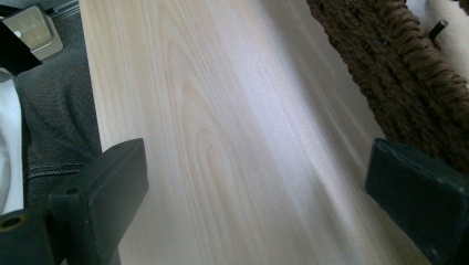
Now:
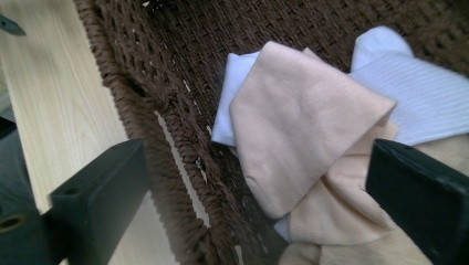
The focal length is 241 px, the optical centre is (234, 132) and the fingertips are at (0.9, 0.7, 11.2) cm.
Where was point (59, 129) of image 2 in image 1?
[137, 33]
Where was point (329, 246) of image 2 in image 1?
out of view
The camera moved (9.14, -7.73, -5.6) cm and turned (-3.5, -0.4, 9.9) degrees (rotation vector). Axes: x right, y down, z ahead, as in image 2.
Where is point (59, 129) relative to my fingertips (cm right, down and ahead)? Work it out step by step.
Match in image 1: (137, 33)
Lens distortion: small
Corrected for the turn = (137, 33) rotated by (3.5, 0.4, -9.9) degrees = (119, 34)
Disparity in y = 34 − 129 = -95 px
Pixels from centre = 34 − 132 = -98 px
Depth = (focal length × move down − pixels from centre × move ahead) / disparity = (241 × (-7.73) − (-98) × (-5.6)) / (-95) = (-1862.93 − 548.8) / (-95) = -2411.73 / (-95) = 25.4 cm
Right of the camera ≈ -18.6 cm
Down from the camera ≈ -0.3 cm
From the fingertips = (right, down, depth) − fingertips = (-18.6, -0.3, 25.4) − (0.9, 0.7, 11.2) = (-19.5, -1.0, 14.2) cm
If I closed now, would that point be between the fingertips? no
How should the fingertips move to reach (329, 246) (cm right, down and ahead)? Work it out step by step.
Match in image 1: out of view, so can't triangulate
Depth by eye ≈ 15.1 cm
Right of the camera ≈ 6.0 cm
Down from the camera ≈ 7.3 cm
From the fingertips = (right, down, depth) − fingertips = (6.0, 7.3, 15.1) − (0.9, 0.7, 11.2) = (5.1, 6.6, 3.9) cm
If I closed now, would that point be between the fingertips? no
